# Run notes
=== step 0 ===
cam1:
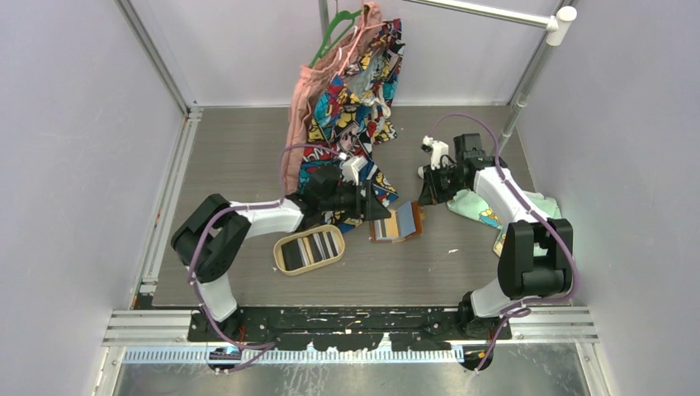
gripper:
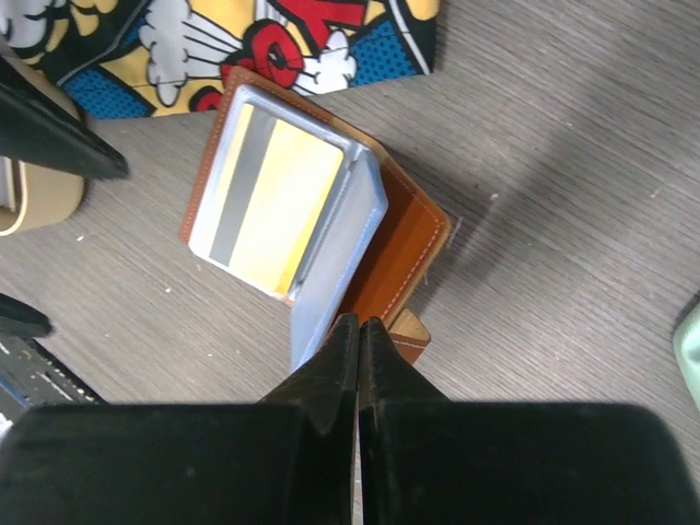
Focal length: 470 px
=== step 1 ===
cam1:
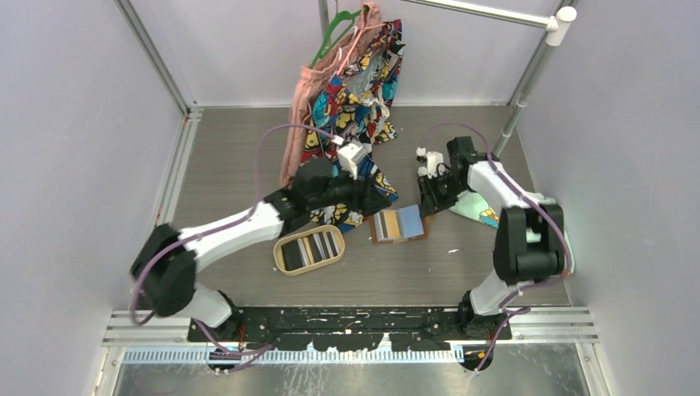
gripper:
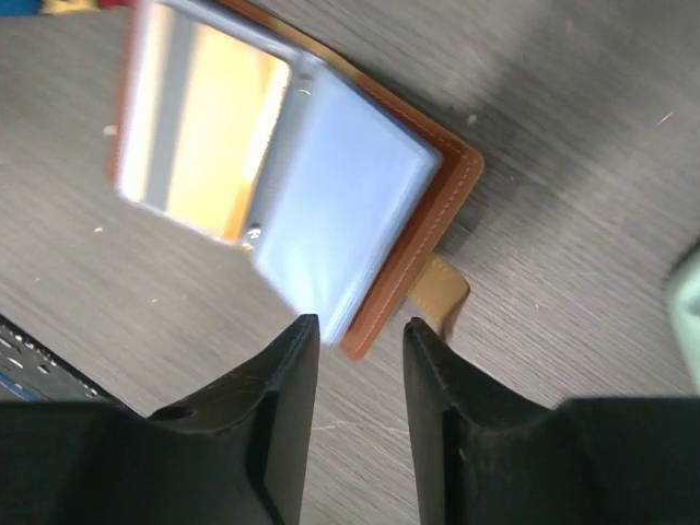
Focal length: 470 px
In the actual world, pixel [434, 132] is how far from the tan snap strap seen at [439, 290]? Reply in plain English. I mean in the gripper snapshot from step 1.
Around 6.5 cm, point to point.
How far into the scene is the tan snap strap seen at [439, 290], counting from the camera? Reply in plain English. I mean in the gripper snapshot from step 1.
I'd say 19.4 cm.
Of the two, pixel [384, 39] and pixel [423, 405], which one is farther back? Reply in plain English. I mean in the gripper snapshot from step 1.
That would be pixel [384, 39].
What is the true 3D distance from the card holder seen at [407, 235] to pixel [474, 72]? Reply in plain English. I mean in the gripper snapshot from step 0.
Roughly 7.8 cm.
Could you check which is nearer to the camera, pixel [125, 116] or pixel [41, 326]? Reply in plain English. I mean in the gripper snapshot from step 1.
Going with pixel [125, 116].
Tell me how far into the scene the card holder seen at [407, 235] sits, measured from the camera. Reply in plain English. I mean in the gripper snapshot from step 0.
18.0 cm, roughly.
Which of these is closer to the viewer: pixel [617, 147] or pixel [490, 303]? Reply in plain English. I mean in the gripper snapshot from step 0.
Pixel [617, 147] sits closer.
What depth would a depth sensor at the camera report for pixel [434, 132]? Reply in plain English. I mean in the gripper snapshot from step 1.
The camera is 16.3 cm from pixel [434, 132].
